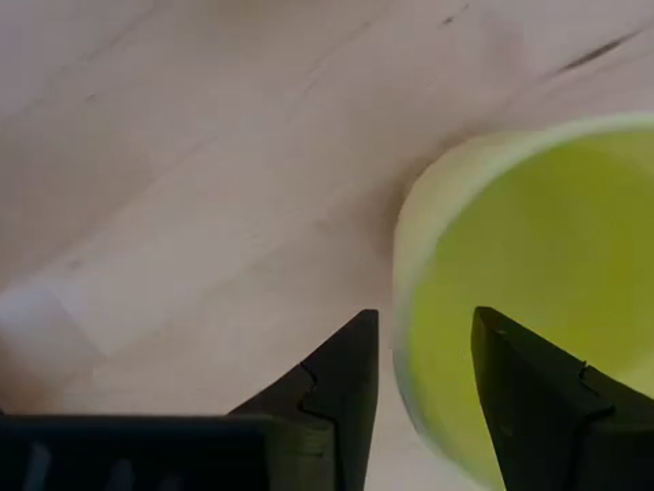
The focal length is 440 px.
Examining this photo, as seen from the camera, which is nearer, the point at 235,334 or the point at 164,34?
the point at 164,34

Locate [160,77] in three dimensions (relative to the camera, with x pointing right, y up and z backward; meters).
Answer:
(-0.058, 0.059, -0.163)

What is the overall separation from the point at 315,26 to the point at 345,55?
1.4 centimetres

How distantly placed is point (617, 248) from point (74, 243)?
0.662ft

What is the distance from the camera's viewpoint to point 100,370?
194 mm

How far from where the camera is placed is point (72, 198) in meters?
0.18

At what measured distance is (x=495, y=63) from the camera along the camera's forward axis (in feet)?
0.49

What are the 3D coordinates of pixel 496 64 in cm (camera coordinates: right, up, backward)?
(5.9, 6.3, -14.9)

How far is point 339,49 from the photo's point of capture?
0.503ft

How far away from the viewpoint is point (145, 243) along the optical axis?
178 millimetres

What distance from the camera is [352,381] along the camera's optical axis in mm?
71

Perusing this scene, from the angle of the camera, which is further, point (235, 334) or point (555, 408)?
point (235, 334)

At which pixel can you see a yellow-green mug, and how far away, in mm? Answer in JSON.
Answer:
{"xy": [602, 273], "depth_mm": 147}

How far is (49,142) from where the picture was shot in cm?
17.4

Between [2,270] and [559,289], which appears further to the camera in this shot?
[2,270]

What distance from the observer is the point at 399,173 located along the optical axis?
162 millimetres

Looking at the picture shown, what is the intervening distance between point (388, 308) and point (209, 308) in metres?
0.07

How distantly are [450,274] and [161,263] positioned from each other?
11.2cm
